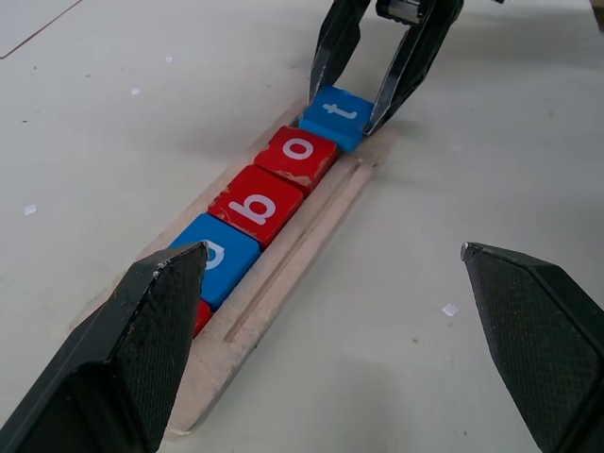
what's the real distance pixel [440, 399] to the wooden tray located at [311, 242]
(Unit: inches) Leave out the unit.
2.9

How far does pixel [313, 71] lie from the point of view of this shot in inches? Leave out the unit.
7.8

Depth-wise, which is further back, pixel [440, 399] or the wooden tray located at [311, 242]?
wooden tray located at [311, 242]

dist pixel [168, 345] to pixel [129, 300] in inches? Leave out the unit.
0.6

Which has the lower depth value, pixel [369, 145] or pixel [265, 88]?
pixel [369, 145]

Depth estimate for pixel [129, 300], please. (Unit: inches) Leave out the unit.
2.6

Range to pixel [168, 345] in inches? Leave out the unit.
2.9

